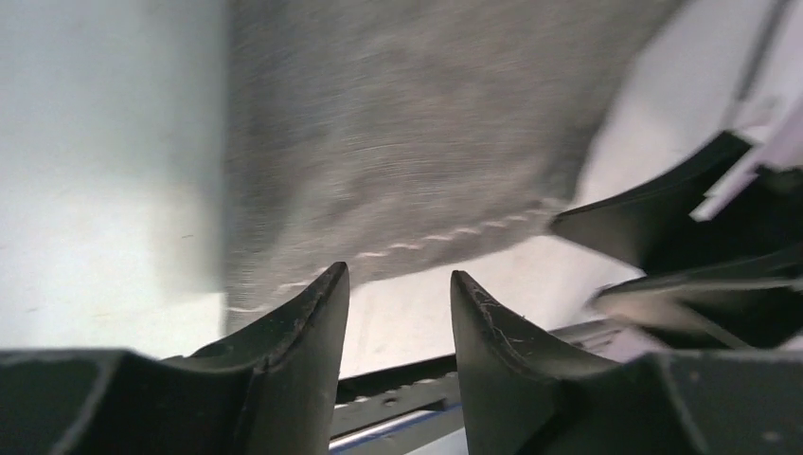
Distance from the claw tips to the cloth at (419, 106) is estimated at 7.8 centimeters.
